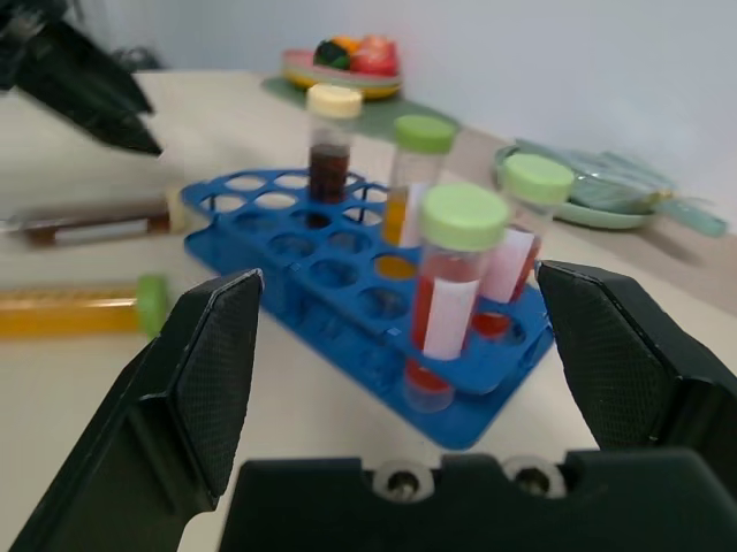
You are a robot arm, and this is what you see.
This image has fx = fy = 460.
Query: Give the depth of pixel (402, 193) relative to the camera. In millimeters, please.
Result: 265 millimeters
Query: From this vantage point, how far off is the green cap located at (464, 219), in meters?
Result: 0.168 meters
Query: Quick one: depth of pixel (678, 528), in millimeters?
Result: 43 millimeters
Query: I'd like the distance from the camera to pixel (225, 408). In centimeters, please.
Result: 7.6 centimeters
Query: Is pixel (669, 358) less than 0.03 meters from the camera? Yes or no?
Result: no
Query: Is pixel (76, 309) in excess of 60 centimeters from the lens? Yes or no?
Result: no
